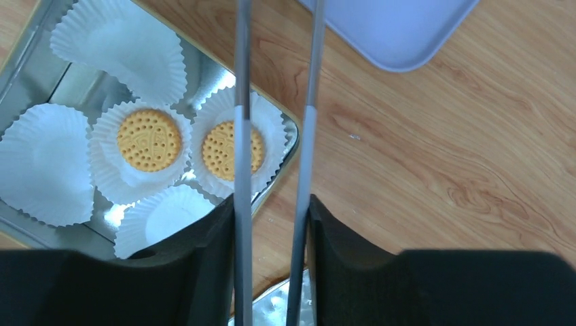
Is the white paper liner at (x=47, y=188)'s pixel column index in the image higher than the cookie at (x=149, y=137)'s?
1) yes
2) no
2) no
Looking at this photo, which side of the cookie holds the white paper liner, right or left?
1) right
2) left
2) left
